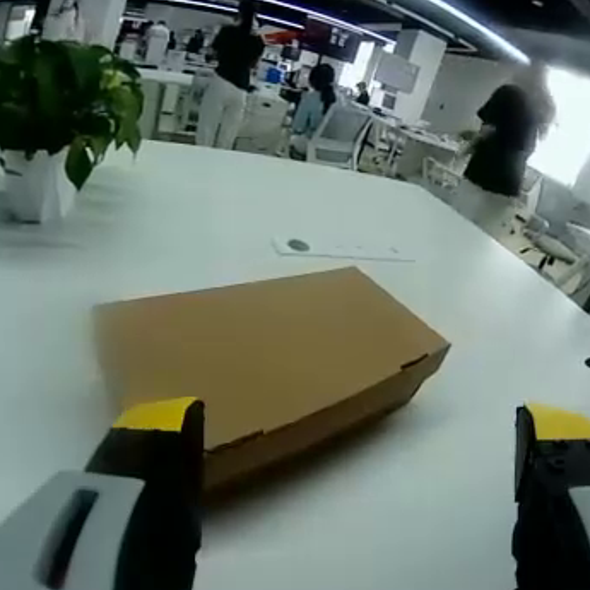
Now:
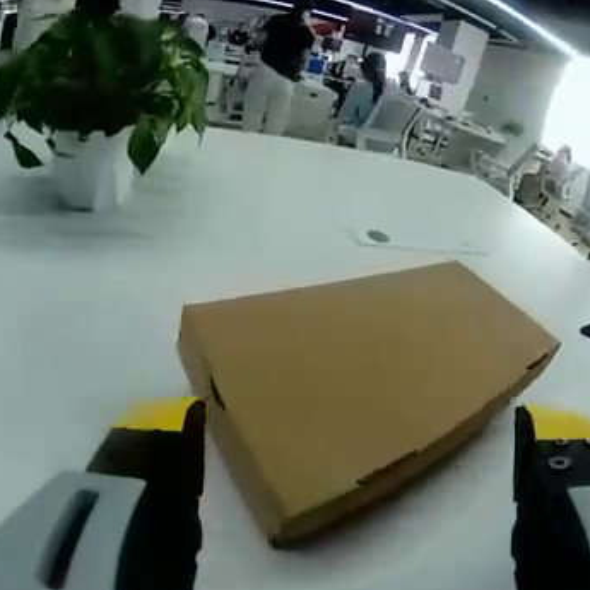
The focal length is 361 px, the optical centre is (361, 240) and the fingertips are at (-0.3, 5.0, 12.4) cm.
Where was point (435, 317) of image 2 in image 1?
[317, 317]
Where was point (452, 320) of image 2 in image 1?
[334, 321]
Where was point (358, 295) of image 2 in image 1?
[245, 296]
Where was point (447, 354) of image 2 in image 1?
[320, 351]
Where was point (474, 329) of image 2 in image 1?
[355, 329]
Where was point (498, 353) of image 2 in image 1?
[378, 352]
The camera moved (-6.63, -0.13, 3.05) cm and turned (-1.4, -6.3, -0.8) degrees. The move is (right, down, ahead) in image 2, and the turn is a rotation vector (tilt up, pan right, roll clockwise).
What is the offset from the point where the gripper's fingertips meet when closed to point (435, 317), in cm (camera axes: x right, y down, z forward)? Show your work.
Same point in image 1: (317, 317)
Lens distortion: small
Corrected for the turn = (317, 317) rotated by (1.4, 6.3, 0.8) degrees = (356, 307)
Shift in x = 356 - 435 = -79 px
Pixels from centre = 356 - 361 = -5 px
Depth = (focal length × move right - pixels from centre × move ahead) / shift = (361 × (-6.63) - (-5) × 3.05) / (-79) = (-2393.43 - (-15.25)) / (-79) = -2378.18 / (-79) = 30.1 cm
Right of the camera ≈ 6.3 cm
Down from the camera ≈ 6.6 cm
From the fingertips = (right, down, depth) - fingertips = (6.3, 6.6, 30.1) - (-0.3, 5.0, 12.4) = (6.6, 1.6, 17.7) cm
Between the fingers? no
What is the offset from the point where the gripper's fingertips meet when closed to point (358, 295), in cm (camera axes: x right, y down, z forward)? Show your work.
Same point in image 1: (245, 296)
Lens distortion: too large to triangulate
Depth by eye ≈ 29.0 cm
Right of the camera = (x - centre x) × depth / focal length = (358 - 361) × 29.0 / 361 = -0.2 cm
Down from the camera = (y - centre y) × depth / focal length = (295 - 240) × 29.0 / 361 = 4.4 cm
From the fingertips = (right, down, depth) - fingertips = (-0.2, 4.4, 29.0) - (-0.3, 5.0, 12.4) = (0.1, -0.6, 16.6) cm
Between the fingers? no
